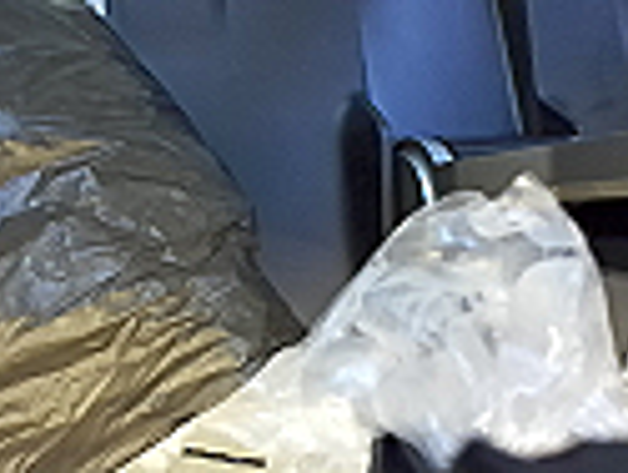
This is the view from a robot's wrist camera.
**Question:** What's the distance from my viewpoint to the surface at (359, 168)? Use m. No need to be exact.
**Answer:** 0.42 m or so.

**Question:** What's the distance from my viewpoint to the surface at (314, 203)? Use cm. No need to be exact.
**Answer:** About 41 cm from the camera.

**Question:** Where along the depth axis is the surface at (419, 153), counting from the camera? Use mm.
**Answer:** Roughly 362 mm from the viewpoint.

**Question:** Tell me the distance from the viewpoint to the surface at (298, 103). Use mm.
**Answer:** Its depth is about 416 mm.

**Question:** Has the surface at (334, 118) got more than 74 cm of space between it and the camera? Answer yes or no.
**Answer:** No.

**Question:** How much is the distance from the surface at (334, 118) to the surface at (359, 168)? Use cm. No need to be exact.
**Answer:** Straight line: 5 cm.

